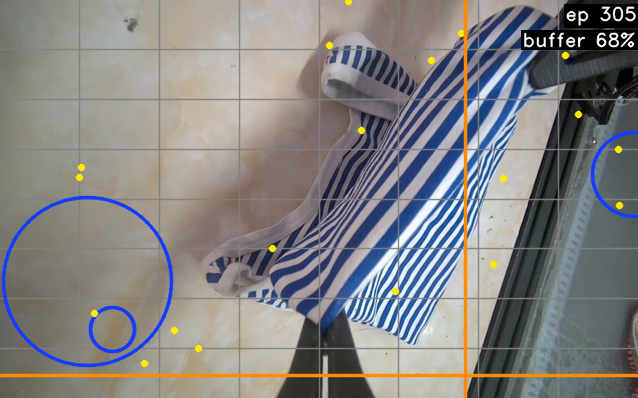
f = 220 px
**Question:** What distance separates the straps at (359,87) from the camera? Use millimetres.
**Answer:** approximately 181 millimetres

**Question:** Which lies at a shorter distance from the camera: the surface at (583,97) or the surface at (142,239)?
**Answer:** the surface at (142,239)

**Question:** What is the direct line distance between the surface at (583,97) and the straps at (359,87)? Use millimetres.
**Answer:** approximately 345 millimetres

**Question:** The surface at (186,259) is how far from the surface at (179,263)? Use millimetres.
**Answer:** approximately 5 millimetres

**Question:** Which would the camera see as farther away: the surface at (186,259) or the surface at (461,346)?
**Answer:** the surface at (461,346)

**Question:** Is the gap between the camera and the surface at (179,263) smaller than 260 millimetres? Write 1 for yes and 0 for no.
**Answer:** 1

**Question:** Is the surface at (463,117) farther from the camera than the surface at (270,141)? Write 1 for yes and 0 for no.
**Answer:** 0

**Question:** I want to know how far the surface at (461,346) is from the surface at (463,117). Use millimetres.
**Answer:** approximately 257 millimetres

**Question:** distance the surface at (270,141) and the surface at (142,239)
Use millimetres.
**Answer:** approximately 105 millimetres

